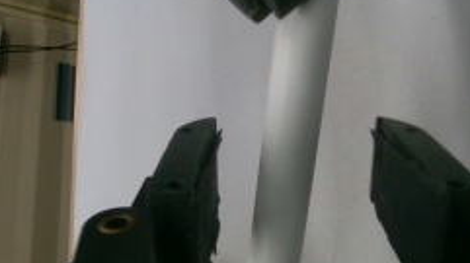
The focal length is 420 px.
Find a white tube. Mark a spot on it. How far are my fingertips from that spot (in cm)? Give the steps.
Where the fingertips would meet: at (288, 156), depth ≈ 11.4 cm
White tube: at (305, 36), depth ≈ 8.7 cm
Forward = object depth − fingertip depth = 8.7 − 11.4 = -2.7 cm
Right of the fingertips ≈ 0.1 cm
Down from the fingertips ≈ -2.7 cm
Distance = √(forward² + right² + down²) = √((-2.7)² + 0.1² + (-2.7)²) = 3.8 cm
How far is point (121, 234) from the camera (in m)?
0.068
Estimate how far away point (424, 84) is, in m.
0.138
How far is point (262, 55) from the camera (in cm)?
20.9
